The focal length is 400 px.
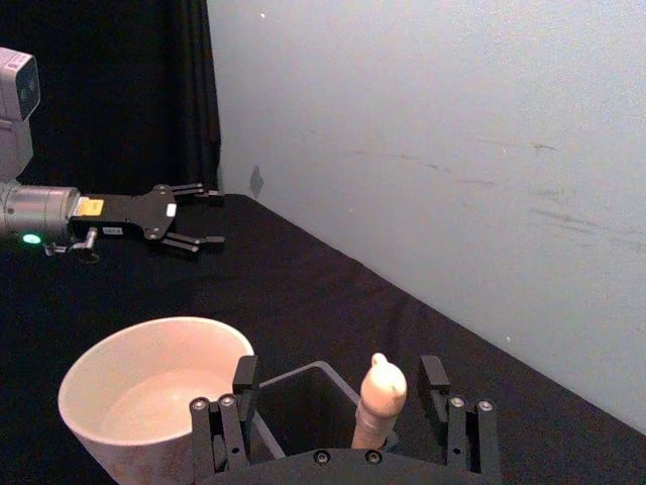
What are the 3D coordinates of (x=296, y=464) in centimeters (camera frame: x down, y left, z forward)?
(5.3, 0.6, 9.5)

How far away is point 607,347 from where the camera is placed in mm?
353

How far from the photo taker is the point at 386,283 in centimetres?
56.1

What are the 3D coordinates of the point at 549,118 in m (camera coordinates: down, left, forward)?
(-0.112, -0.207, 0.357)

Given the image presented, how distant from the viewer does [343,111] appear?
1.957 ft

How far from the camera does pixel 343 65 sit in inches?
22.65

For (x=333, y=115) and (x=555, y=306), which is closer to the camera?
(x=555, y=306)

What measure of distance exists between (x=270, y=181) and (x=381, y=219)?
0.34 m

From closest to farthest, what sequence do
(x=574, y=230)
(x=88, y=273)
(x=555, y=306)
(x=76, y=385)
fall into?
1. (x=76, y=385)
2. (x=574, y=230)
3. (x=555, y=306)
4. (x=88, y=273)

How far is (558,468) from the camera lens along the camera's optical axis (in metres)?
0.31

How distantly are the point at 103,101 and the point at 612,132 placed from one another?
947 mm

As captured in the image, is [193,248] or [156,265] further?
[156,265]

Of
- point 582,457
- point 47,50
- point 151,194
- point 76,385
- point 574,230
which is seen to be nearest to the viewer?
point 76,385

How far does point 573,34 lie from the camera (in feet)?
1.07

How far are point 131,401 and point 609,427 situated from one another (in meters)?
0.40

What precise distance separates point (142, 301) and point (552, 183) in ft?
1.59

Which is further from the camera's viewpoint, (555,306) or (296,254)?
(296,254)

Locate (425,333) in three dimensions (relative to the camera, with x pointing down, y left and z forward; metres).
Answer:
(0.105, -0.120, 0.455)

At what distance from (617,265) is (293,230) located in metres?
0.51

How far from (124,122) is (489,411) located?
1004 mm

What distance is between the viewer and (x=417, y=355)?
0.43m

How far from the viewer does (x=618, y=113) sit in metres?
0.31

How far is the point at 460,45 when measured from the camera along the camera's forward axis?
1.362 ft
